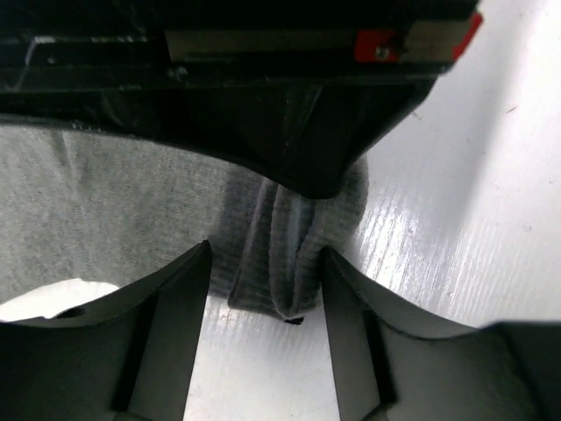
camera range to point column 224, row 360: 6.6 inches
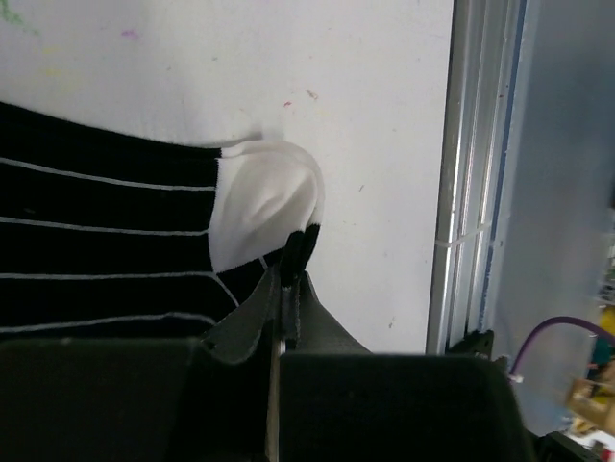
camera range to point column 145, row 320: 5.4 inches
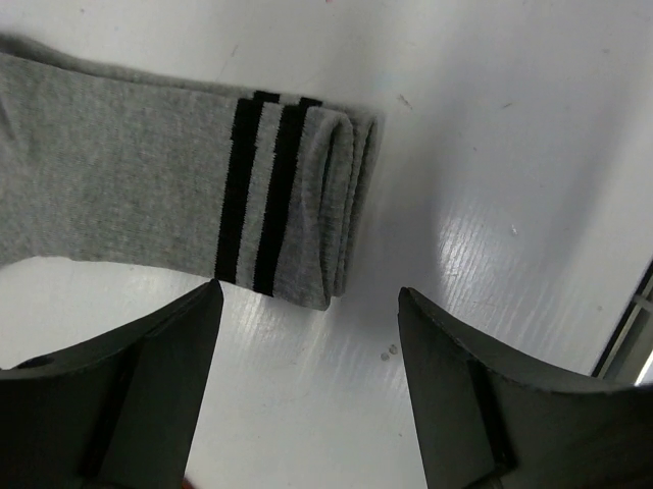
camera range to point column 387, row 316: 7.0 inches
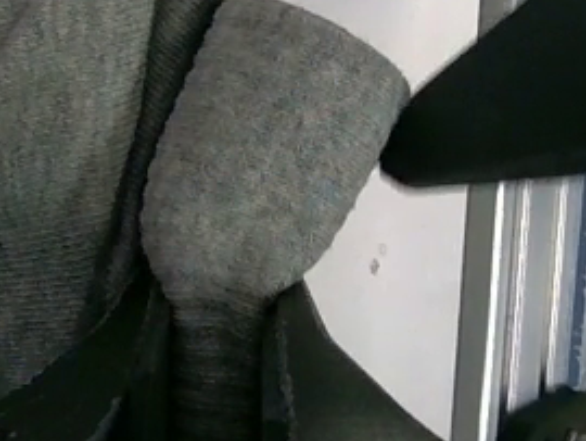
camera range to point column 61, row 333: 5.3 inches
